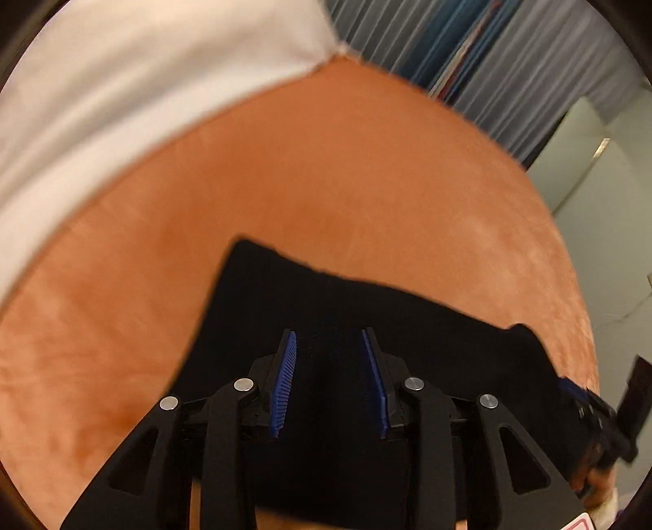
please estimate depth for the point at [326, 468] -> 13.3 centimeters
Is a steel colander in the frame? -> no
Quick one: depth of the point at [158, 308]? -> 16.2 centimeters
